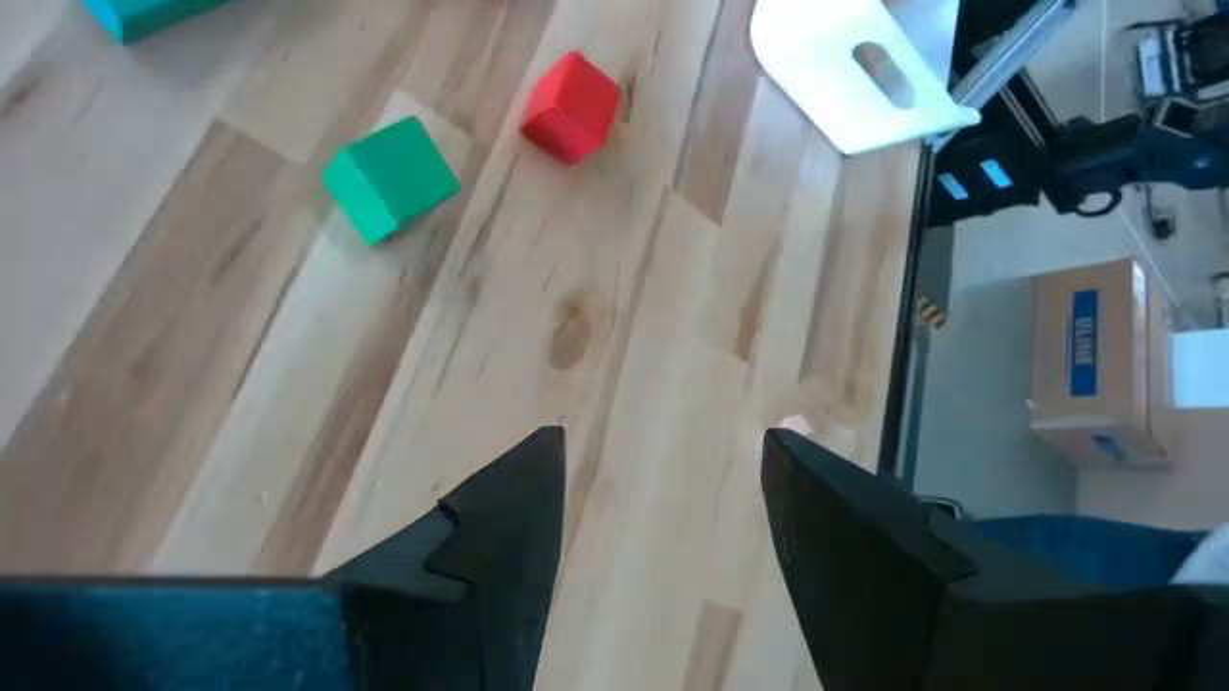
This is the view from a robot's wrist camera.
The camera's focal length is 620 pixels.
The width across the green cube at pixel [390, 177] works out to 4 centimeters.
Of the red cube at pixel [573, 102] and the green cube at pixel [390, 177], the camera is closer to the green cube.
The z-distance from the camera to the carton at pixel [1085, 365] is 276 centimeters.
